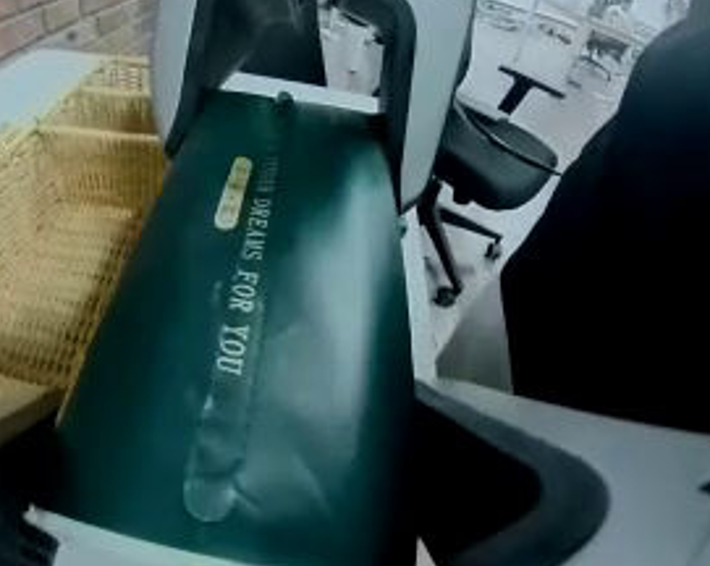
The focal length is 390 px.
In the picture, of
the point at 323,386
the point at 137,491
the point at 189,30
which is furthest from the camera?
the point at 189,30

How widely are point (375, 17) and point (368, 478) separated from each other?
152 millimetres

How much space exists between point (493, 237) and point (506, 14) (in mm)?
3784

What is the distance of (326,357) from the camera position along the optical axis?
0.09 metres

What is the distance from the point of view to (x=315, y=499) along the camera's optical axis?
7.2 cm

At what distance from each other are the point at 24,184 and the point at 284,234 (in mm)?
218

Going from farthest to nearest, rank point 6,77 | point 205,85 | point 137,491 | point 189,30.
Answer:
point 6,77, point 205,85, point 189,30, point 137,491

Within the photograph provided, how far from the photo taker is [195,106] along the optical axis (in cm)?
13.1

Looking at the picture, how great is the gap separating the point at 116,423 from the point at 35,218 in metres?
0.24

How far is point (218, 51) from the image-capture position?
0.466 feet

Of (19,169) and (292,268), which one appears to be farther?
(19,169)

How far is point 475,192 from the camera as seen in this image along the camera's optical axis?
1.07m

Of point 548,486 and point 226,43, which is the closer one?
point 548,486

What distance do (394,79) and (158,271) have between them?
0.11 m

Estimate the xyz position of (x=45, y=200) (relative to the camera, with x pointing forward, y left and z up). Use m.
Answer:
(0.223, 0.221, 0.053)

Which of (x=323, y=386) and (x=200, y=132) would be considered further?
(x=200, y=132)

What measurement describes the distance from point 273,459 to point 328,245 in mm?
57

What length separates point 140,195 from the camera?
0.25 m

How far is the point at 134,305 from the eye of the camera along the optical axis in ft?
0.28

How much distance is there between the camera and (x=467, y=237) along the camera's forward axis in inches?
64.86

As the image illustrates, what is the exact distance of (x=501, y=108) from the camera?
4.353 ft

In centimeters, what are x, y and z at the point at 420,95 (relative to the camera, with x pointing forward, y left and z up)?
(12.8, -2.5, 6.2)

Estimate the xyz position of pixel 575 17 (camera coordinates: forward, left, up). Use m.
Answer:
(3.289, -2.325, 2.413)
